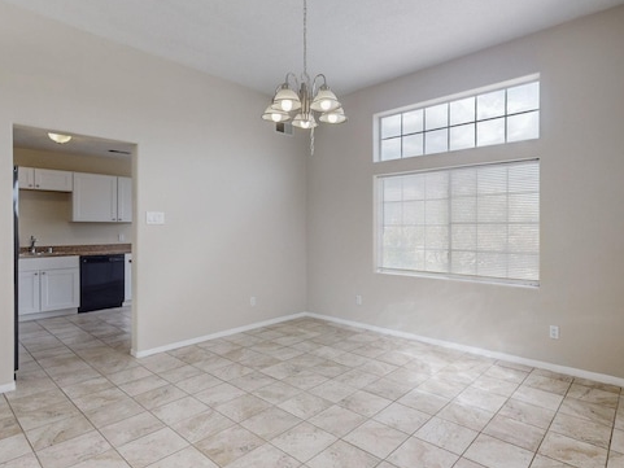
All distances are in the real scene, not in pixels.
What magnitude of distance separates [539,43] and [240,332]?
458 centimetres

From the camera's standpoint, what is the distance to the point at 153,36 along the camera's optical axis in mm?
3630

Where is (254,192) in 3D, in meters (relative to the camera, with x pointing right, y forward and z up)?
(-0.75, 5.01, 0.56)

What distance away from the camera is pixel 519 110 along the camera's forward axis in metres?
3.54

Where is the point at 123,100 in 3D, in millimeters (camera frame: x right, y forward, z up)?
(-1891, 3848, 1356)

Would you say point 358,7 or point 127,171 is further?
point 127,171

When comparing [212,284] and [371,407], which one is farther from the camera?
[212,284]

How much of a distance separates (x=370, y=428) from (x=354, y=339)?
1.98 meters

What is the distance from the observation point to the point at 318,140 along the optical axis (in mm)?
5410

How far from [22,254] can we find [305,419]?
547 centimetres

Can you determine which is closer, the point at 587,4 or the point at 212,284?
the point at 587,4

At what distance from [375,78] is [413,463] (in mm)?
4038

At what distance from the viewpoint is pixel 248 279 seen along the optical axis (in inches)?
196

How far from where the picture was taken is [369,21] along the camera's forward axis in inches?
126

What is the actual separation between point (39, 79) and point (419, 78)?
3.77m

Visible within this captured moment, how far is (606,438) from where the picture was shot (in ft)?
7.35

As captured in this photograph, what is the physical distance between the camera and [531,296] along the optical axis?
3412 millimetres

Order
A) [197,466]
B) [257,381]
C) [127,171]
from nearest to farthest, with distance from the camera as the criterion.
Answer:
1. [197,466]
2. [257,381]
3. [127,171]

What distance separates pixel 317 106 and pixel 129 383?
282cm

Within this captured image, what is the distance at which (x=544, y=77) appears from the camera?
3.30 meters

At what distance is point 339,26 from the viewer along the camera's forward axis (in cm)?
332

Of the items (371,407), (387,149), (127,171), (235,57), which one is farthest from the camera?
(127,171)

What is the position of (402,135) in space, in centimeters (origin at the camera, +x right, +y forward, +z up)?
(115, 455, 124)
